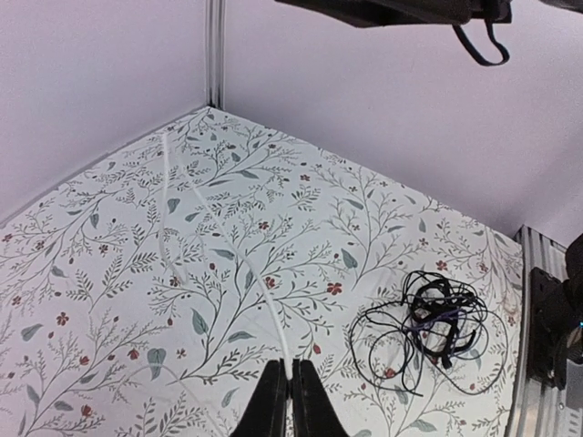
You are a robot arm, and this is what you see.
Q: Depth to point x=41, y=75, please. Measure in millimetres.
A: Approximately 336 millimetres.
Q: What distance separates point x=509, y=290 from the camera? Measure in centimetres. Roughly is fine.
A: Around 36 centimetres.
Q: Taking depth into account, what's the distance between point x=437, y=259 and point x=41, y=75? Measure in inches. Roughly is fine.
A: About 25 inches apart.
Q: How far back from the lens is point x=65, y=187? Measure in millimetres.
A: About 419 millimetres from the camera.
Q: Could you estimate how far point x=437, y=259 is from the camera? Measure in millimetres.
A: Somewhere near 395 millimetres.
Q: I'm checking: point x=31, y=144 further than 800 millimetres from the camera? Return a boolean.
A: False
